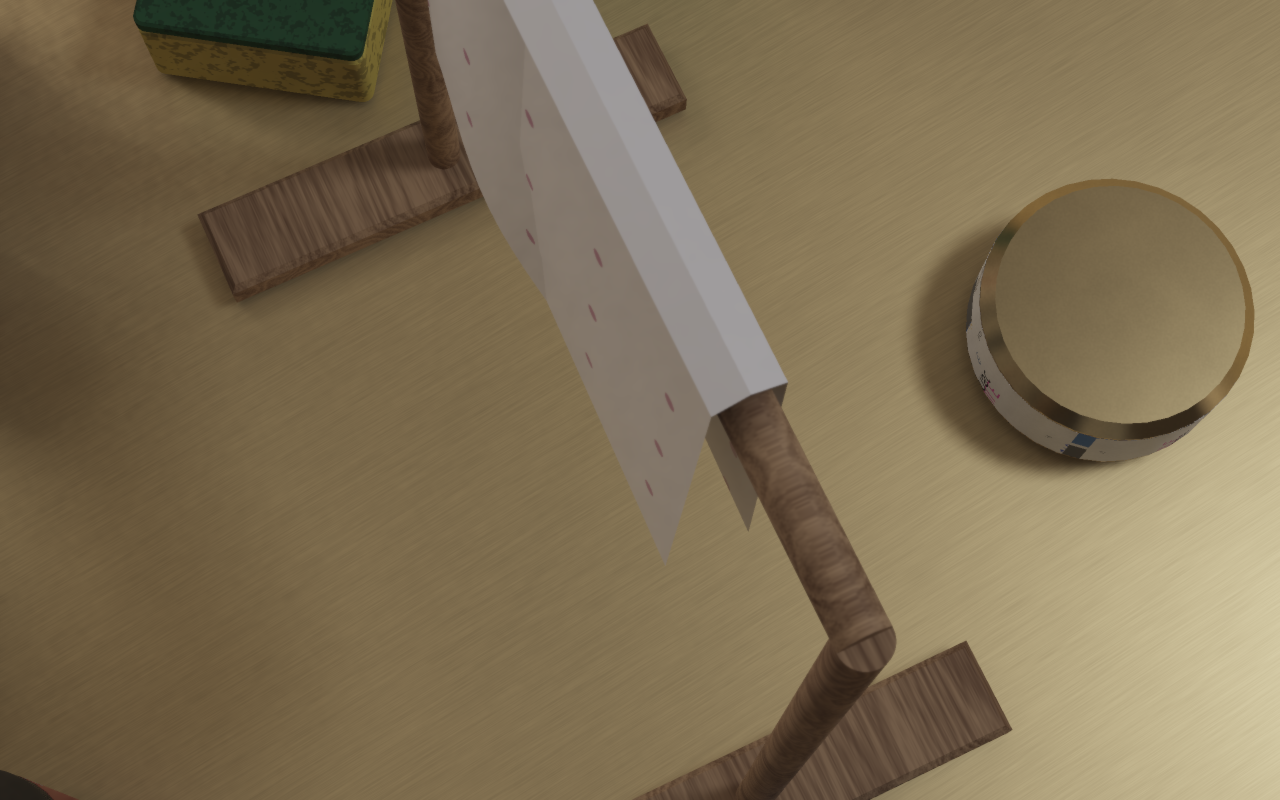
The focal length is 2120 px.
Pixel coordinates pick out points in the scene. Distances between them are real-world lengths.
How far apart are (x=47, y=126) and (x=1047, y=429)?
339 millimetres

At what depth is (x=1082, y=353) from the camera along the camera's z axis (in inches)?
25.39

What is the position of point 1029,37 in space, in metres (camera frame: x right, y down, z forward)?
(0.131, -0.122, 0.712)

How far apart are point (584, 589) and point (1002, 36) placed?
23.5cm

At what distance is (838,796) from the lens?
630 millimetres

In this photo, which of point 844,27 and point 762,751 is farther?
point 844,27

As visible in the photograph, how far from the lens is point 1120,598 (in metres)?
0.660

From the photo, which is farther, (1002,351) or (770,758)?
(1002,351)

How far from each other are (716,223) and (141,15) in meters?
0.195

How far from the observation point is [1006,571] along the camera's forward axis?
0.662 metres

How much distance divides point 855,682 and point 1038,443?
0.314 meters

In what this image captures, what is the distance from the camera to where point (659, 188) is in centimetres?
37.3

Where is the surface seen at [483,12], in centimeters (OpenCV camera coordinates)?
(-3.0, -7.5, 40.7)

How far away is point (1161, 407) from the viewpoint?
641 mm

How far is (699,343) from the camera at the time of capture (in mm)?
366

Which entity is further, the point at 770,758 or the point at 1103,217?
the point at 1103,217

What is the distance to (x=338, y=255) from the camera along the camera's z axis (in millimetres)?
682
